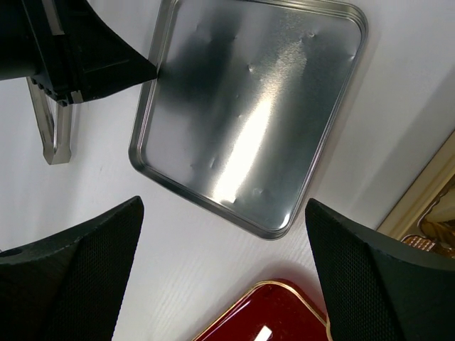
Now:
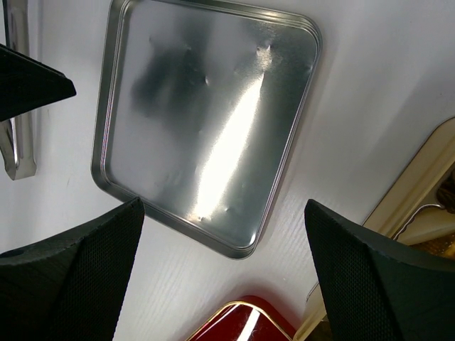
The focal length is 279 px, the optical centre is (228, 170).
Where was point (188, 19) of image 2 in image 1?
[235, 10]
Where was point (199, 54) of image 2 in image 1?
[244, 42]
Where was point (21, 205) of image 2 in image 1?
[53, 188]
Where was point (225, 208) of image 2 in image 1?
[260, 190]
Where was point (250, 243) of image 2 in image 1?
[283, 225]
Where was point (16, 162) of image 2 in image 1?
[55, 146]
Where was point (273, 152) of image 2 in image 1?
[311, 135]
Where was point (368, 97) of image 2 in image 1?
[409, 83]
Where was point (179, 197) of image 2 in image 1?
[214, 180]
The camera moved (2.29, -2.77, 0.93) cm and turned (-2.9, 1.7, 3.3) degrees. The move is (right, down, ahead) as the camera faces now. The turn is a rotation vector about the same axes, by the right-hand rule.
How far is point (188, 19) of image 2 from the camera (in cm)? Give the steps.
Match in image 1: (235, 10)
Lens distortion: small
Corrected for the turn = (235, 10) rotated by (2.9, -1.7, -3.3) degrees = (217, -9)
Disparity in x = 217 - 188 = 29 px
Pixels from centre = 217 - 228 = -11 px
Depth = (focal length × move right - pixels from centre × move ahead) / disparity = (279 × 2.29 - (-11) × 0.93) / 29 = (638.91 - (-10.23)) / 29 = 649.14 / 29 = 22.4 cm
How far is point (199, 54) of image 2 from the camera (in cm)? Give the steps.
Match in image 1: (244, 42)
Lens distortion: small
Corrected for the turn = (244, 42) rotated by (2.9, -1.7, -3.3) degrees = (228, 24)
Disparity in y = 24 - 54 = -30 px
Pixels from centre = 24 - 170 = -146 px
Depth = (focal length × move down - pixels from centre × move ahead) / disparity = (279 × (-2.77) - (-146) × 0.93) / (-30) = (-772.83 - (-135.78)) / (-30) = -637.05 / (-30) = 21.2 cm
